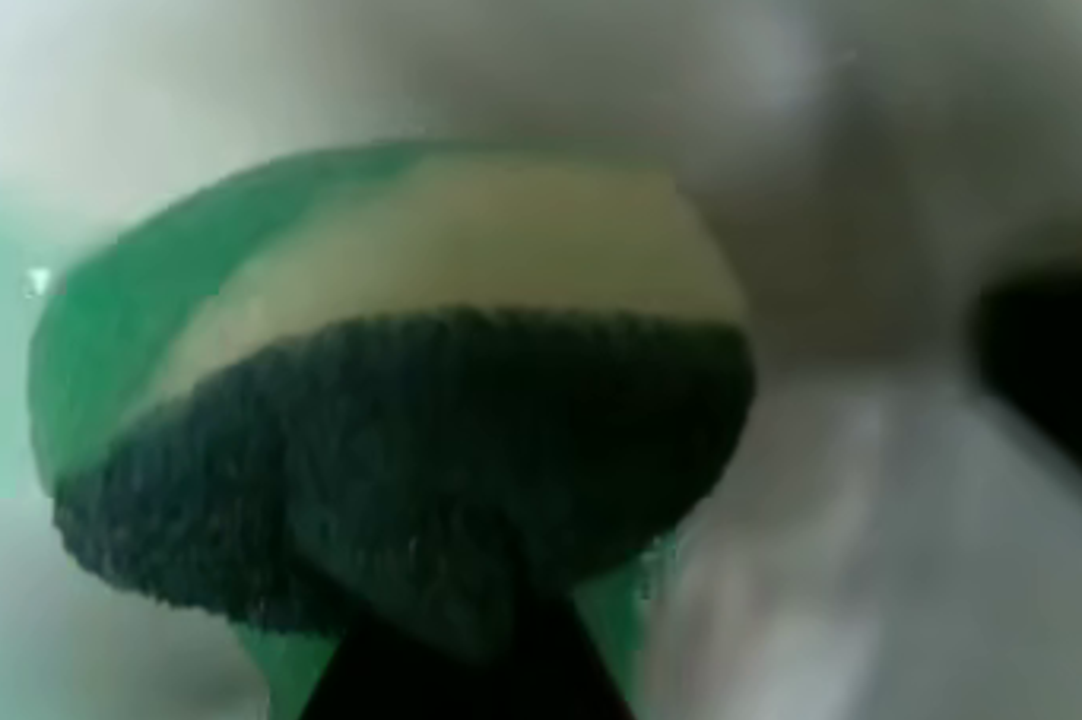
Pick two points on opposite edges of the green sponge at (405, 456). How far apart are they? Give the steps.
Actual size ≈ 4.5 cm
Opposite edges: (337, 149), (449, 651)
Size in the image = √((449 - 337)² + (651 - 149)²) = 514 px
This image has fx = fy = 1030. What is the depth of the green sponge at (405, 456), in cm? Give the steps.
Distance from the camera = focal length · actual size / size in the image = 1030 · 4.5 / 514 = 9.0 cm
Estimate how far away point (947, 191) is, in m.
0.109
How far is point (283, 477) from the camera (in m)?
0.085
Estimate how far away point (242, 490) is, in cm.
8.6
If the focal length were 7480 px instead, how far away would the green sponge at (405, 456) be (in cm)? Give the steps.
Distance from the camera = focal length · actual size / size in the image = 7480 · 4.5 / 514 = 65.5 cm
